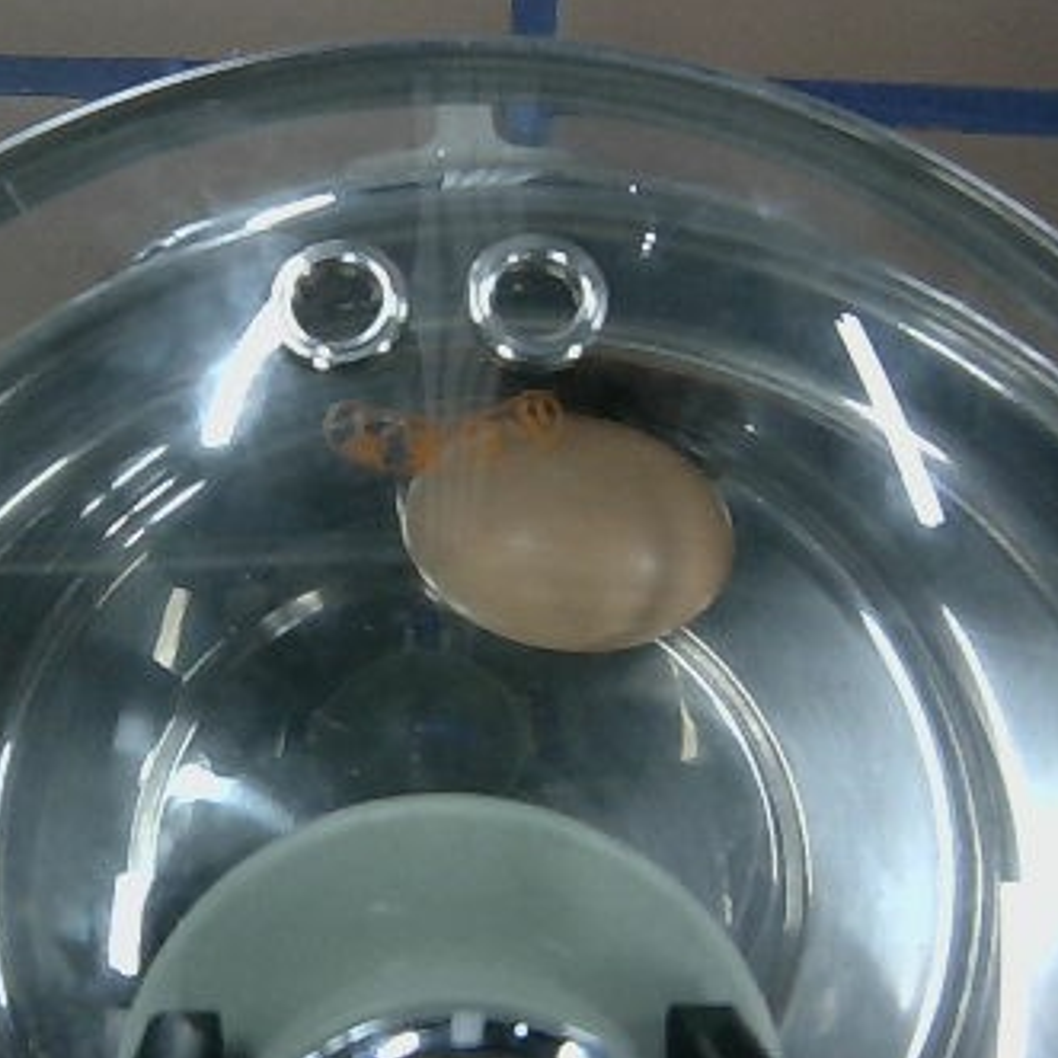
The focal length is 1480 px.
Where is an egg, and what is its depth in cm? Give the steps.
Position in the image: (583, 538)
Opposite edges: (429, 585), (718, 494)
Span in the image = √((718 - 429)² + (585 - 494)²) = 303 px
True span ≈ 5.2 cm
Depth = focal length × true span / span in the image = 1480 × 5.2 / 303 = 25.4 cm
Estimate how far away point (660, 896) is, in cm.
16.4
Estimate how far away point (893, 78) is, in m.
0.319
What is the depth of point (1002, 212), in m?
0.203
